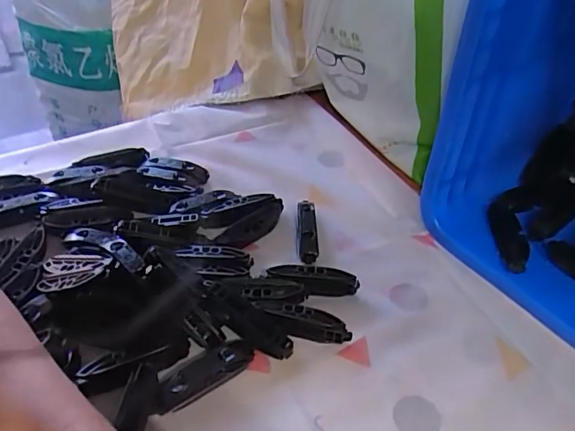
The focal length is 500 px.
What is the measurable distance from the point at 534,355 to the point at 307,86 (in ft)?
1.33

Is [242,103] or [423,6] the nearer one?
[423,6]

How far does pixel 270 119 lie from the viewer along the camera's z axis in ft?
2.01

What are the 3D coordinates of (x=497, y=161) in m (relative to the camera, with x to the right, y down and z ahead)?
(0.196, -0.051, 0.466)

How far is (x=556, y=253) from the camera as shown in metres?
0.42

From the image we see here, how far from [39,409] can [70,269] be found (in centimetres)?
19.1

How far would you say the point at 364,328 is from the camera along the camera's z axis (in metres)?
0.40

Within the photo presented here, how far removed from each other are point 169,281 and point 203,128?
10.90 inches

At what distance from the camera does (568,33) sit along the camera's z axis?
1.385 ft

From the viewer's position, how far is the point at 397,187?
1.673 ft

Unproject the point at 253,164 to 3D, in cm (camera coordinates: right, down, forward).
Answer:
(-3.8, -5.6, 55.3)

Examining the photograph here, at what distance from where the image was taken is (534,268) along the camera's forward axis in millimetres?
426

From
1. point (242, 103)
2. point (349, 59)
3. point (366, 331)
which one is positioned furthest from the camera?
point (242, 103)

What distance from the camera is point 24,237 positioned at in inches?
17.39

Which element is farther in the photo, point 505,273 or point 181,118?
point 181,118

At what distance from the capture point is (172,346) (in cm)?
37.2

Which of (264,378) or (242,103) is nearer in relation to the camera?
(264,378)

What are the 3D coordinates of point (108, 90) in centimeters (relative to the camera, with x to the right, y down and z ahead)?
(-34.8, -24.2, 97.0)

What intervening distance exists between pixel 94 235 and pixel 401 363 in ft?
0.91

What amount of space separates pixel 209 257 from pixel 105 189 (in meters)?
0.12

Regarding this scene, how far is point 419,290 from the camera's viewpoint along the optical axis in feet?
1.40

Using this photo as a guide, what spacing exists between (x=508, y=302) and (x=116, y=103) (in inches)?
32.18

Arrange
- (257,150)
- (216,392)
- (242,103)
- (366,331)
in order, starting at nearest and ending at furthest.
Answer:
(216,392) < (366,331) < (257,150) < (242,103)
